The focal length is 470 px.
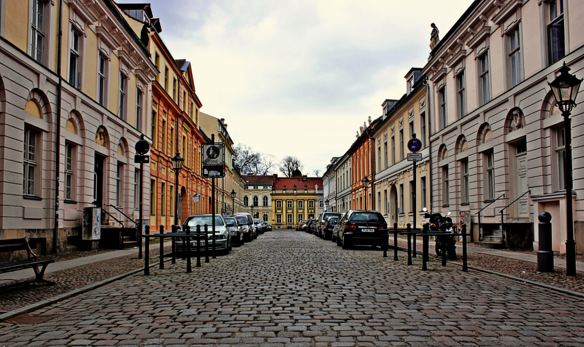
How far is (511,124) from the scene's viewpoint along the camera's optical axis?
17188mm

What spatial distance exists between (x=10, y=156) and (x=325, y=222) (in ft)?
65.4

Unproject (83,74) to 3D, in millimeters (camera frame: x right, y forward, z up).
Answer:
(-7675, 17344, 3639)

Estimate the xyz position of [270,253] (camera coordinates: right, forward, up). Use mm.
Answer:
(-762, 16797, -2837)

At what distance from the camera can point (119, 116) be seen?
21.6m

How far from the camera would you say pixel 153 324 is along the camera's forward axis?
17.7 ft

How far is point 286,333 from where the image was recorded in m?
4.88

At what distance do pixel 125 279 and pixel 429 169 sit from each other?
20.0m

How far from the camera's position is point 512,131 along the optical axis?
16891mm

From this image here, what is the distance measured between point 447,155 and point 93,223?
16.5 metres

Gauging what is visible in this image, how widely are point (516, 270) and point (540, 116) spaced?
6832mm

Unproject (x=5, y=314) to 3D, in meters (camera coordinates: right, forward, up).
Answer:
(-3.55, 5.84, -1.74)

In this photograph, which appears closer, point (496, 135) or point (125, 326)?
point (125, 326)

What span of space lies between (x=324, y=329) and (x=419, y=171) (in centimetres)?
2409

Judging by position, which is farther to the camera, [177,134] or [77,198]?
[177,134]

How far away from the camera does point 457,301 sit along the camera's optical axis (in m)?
6.70

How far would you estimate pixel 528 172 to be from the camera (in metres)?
15.6

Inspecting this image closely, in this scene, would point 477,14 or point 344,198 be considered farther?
point 344,198

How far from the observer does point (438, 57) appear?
23781 millimetres

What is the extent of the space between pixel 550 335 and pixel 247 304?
3.67 meters

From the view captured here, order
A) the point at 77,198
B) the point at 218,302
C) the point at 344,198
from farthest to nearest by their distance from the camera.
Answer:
1. the point at 344,198
2. the point at 77,198
3. the point at 218,302

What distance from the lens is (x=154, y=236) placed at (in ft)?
33.7

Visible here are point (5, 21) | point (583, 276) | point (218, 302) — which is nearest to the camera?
point (218, 302)
